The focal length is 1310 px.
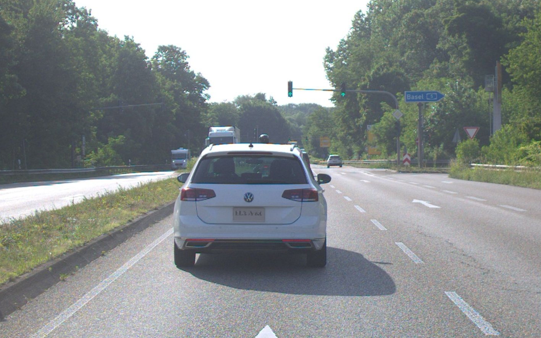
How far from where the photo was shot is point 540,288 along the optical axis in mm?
13599

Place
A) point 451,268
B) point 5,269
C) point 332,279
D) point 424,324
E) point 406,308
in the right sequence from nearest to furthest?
point 424,324 → point 406,308 → point 5,269 → point 332,279 → point 451,268

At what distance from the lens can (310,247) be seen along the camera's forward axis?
1385 cm

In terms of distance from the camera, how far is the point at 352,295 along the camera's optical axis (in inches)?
509

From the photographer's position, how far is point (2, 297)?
11.5 m

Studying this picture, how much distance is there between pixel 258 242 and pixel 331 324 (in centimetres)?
306

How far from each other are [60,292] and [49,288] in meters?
0.11

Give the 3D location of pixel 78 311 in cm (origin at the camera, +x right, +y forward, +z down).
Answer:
(-168, 1153, 124)

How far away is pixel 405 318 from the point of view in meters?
11.2

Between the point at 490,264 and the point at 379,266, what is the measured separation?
1426mm

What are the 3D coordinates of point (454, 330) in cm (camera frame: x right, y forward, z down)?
(150, 1062, 131)

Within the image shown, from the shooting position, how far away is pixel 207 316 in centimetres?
1142

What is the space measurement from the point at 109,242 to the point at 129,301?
5.44m

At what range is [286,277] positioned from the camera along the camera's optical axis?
14470mm

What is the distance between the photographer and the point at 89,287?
13373mm

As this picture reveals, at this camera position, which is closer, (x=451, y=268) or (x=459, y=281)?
(x=459, y=281)

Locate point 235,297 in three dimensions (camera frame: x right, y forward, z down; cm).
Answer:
(-34, 1271, 124)

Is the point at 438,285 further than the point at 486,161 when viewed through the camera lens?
No

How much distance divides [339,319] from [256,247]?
2.80 m

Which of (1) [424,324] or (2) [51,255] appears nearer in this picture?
(1) [424,324]

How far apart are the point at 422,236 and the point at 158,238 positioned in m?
4.11

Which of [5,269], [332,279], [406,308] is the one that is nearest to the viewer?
[406,308]

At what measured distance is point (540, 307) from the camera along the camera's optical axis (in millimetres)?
12082
